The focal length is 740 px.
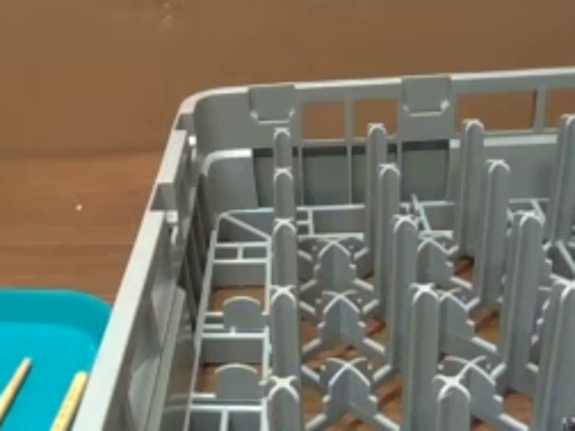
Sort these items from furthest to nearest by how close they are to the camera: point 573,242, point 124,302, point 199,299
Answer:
point 573,242, point 199,299, point 124,302

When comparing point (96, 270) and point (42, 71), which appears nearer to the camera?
point (96, 270)

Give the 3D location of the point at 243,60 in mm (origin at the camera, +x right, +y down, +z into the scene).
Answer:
(-37, -127, 601)

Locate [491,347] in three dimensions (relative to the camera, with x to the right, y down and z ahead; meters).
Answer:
(0.097, 0.063, 0.375)

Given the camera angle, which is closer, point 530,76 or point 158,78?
point 530,76

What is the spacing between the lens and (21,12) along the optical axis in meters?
0.588

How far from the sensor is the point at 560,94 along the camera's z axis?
0.484 m

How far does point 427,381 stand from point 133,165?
0.384 meters

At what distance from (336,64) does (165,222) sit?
0.308 metres

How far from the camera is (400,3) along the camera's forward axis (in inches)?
22.60

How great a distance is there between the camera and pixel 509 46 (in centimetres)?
58.7

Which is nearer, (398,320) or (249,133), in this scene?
(398,320)

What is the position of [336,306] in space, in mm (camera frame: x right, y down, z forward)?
(24, 46, 385)

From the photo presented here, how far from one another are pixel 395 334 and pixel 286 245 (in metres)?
0.083

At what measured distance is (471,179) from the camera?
45.9 centimetres

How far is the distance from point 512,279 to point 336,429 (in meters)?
0.103

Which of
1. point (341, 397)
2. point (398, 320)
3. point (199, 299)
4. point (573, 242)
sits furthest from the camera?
point (573, 242)

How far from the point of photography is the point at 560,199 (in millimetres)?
463

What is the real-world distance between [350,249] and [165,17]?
0.841 ft

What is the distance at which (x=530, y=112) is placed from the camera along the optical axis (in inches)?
18.97

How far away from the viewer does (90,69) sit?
2.001ft

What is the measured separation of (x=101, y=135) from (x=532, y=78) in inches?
14.06

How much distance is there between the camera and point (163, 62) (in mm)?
605
